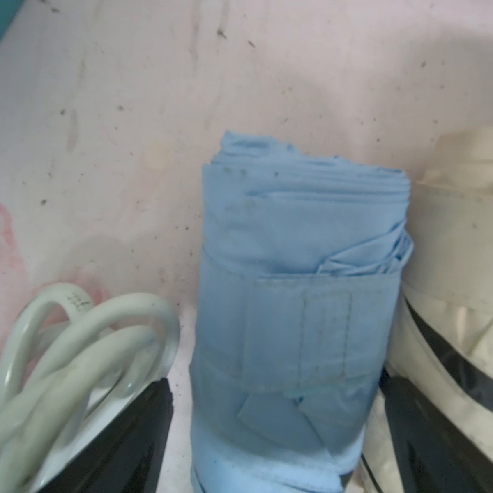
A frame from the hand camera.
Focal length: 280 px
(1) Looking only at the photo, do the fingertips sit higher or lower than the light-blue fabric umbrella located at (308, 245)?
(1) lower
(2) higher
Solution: (1) lower
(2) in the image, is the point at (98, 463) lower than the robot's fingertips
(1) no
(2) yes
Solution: (2) yes
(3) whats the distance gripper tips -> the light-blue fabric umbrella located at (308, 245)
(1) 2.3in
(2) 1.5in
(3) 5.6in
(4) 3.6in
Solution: (1) 2.3in
